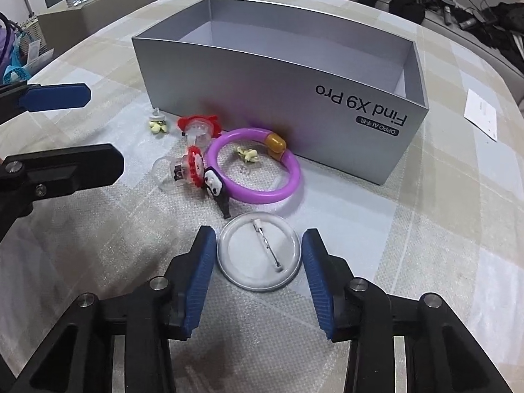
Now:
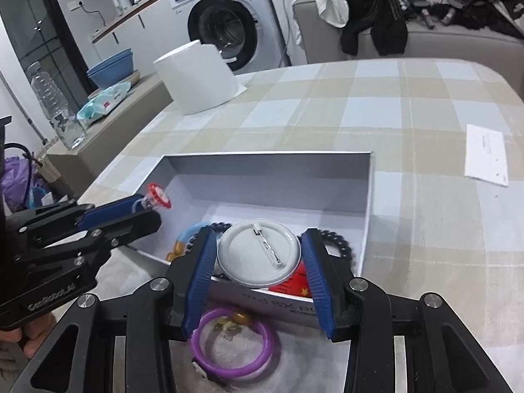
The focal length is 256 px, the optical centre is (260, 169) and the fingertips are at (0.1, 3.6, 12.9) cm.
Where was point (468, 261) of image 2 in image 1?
[466, 172]
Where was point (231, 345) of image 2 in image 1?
[251, 176]
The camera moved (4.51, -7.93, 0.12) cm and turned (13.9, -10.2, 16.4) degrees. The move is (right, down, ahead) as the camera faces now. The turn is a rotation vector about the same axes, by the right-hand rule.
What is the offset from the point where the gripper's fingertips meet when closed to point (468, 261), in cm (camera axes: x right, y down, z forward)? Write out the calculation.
In image 1: (466, 172)
Lens distortion: too large to triangulate
Depth by eye ~ 12.6 cm
Right of the camera ~ 14.6 cm
Down from the camera ~ 6.5 cm
From the fingertips = (right, down, depth) - fingertips = (14.6, 6.5, 12.6) - (0.1, 3.6, 12.9) = (14.5, 2.9, -0.3) cm
Between the fingers? no
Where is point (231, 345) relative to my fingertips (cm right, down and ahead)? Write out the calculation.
In image 1: (251, 176)
Lens distortion: too large to triangulate
Depth by eye ~ 14.1 cm
Right of the camera ~ -1.9 cm
Down from the camera ~ 11.8 cm
From the fingertips = (right, down, depth) - fingertips = (-1.9, 11.8, 14.1) - (0.1, 3.6, 12.9) = (-2.0, 8.2, 1.2) cm
Between the fingers? no
